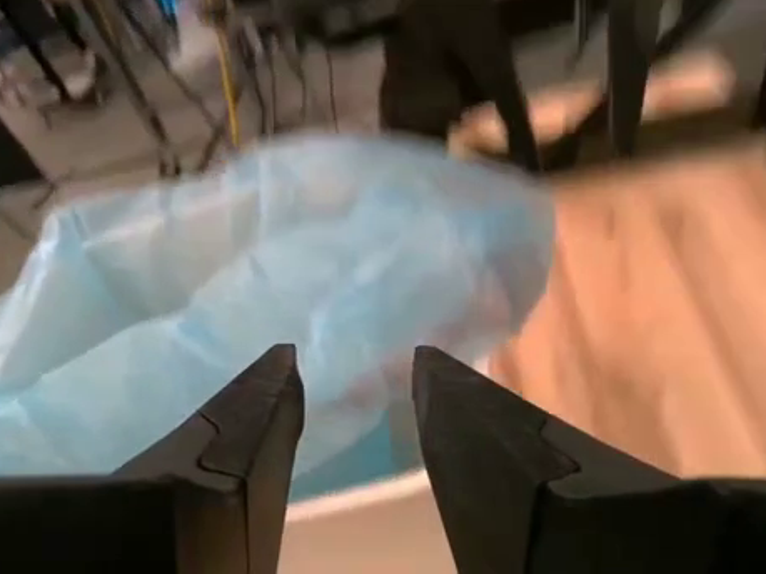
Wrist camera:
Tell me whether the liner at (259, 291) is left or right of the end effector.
Left.
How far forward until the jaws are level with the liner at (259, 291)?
2.7 inches.
